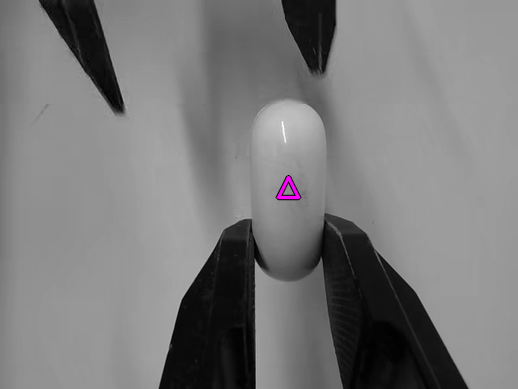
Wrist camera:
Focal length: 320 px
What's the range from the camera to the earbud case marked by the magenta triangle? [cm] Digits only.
8
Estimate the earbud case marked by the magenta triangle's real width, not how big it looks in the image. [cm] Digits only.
2
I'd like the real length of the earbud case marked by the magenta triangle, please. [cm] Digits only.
5
